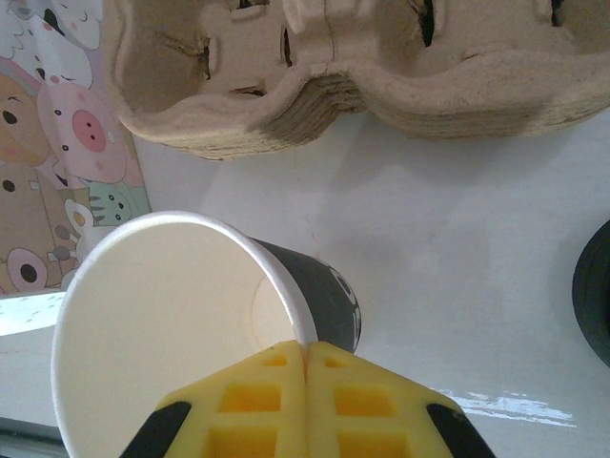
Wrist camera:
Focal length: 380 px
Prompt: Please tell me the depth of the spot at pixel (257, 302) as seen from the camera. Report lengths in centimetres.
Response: About 18.6 centimetres.

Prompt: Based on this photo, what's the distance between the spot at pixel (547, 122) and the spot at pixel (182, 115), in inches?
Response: About 5.1 inches.

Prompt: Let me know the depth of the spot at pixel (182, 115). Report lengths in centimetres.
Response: About 14.9 centimetres.

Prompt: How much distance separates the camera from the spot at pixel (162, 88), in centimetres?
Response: About 18.1 centimetres.

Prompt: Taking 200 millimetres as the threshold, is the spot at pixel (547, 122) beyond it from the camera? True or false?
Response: False.

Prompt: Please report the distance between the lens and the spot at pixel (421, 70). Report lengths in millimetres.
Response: About 150 millimetres.

